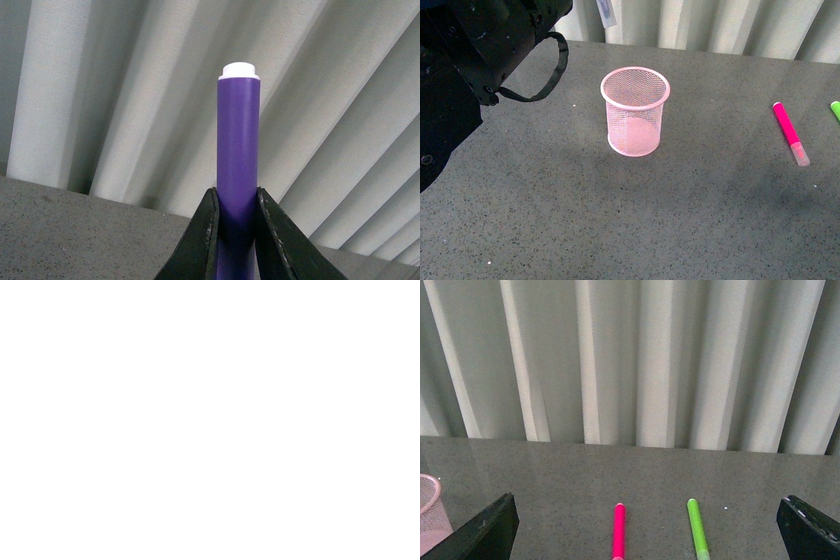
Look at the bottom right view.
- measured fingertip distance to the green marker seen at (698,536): 359 millimeters.
